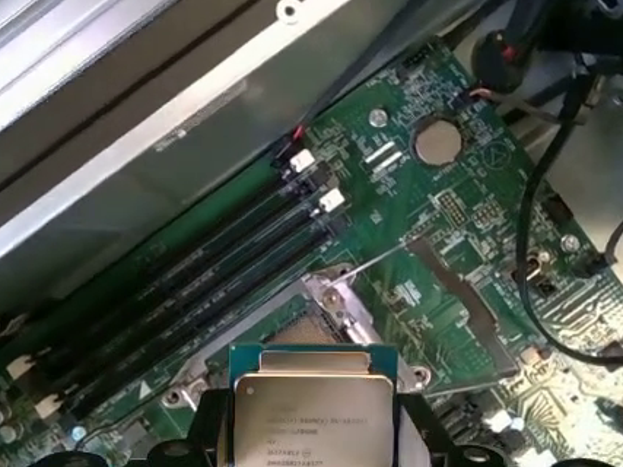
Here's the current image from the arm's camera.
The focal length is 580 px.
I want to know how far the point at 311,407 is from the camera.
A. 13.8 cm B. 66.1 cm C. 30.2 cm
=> A
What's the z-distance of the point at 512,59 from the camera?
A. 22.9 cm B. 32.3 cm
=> A
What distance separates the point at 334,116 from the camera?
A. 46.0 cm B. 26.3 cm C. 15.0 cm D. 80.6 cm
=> B
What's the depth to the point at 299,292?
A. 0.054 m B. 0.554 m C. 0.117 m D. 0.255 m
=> D
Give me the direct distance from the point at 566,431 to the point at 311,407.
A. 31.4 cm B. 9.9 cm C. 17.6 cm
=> C
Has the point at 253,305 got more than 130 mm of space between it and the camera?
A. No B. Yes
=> B
